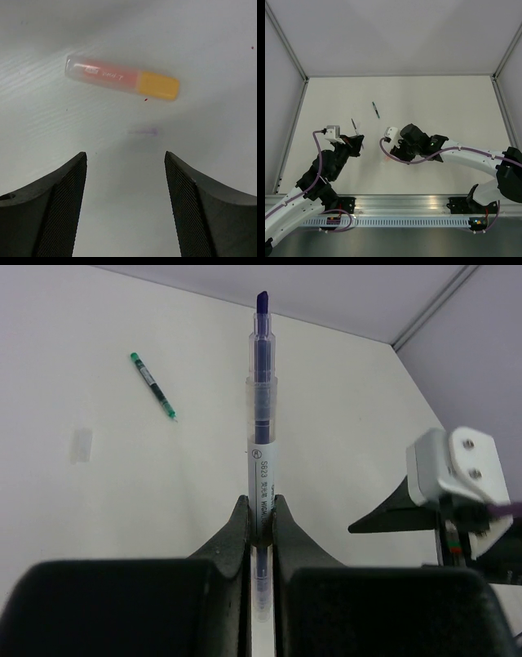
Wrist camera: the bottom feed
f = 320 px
What's the range from the camera to the thin grey-white pen @ <262, 420>?
(A) 6.3 cm
(B) 10.9 cm
Answer: B
Let me know how far beyond the surface at <49, 386> the surface at <342, 516> sits along the viewing direction.
(A) 2.7 cm
(B) 9.7 cm
(C) 4.1 cm
(D) 6.3 cm
Answer: B
So how far away from us is the surface at <108, 299> in this picture?
(A) 49.0 cm
(B) 84.7 cm
Answer: A
